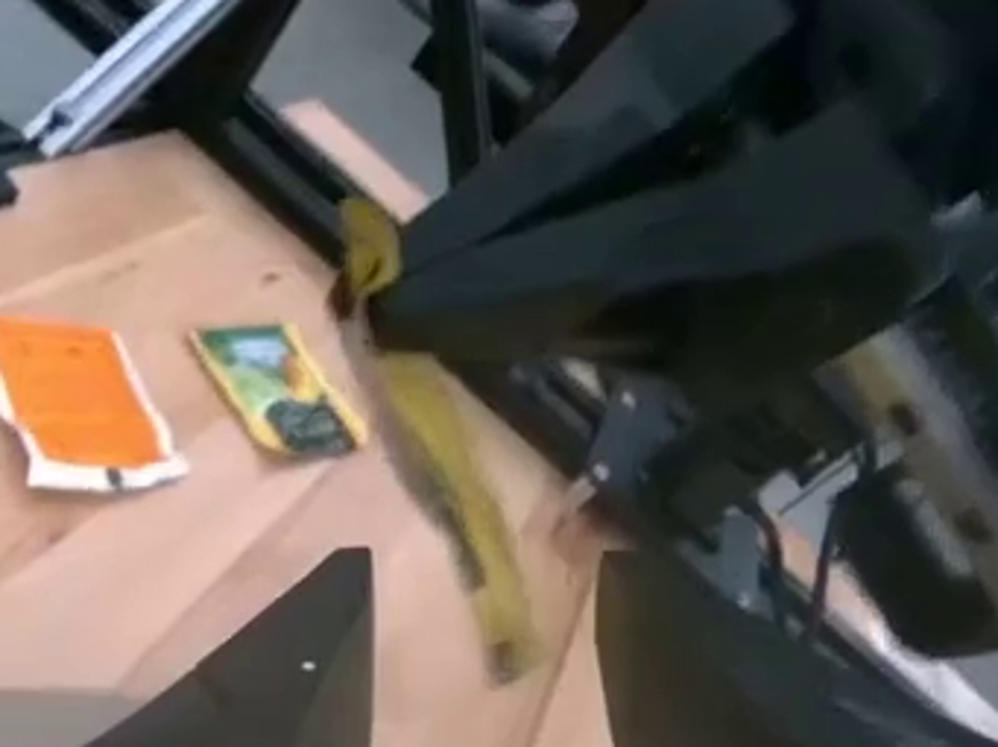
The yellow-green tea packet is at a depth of 0.425 m.
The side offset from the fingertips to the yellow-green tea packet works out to 0.058 m to the left.
